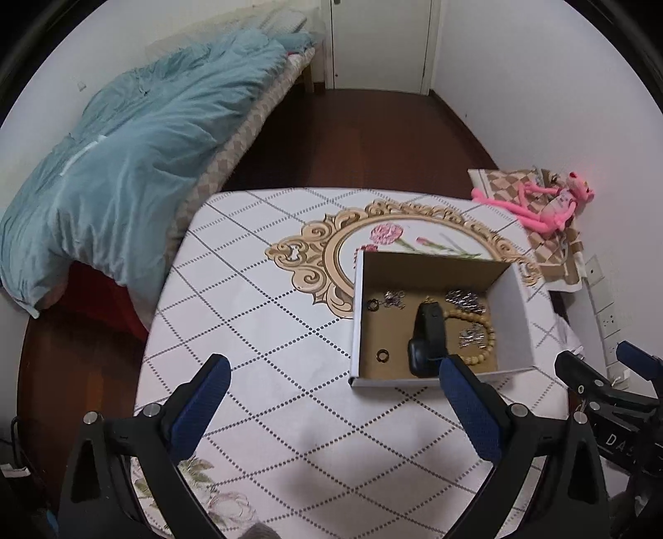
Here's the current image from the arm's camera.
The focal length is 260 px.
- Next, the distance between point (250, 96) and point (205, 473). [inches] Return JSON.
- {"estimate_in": 31.7}
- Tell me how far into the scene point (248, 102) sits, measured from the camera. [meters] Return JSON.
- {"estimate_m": 0.540}
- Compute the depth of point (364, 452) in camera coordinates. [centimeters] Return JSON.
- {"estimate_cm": 21.0}
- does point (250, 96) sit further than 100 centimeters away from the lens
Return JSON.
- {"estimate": false}
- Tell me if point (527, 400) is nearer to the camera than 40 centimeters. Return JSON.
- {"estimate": true}
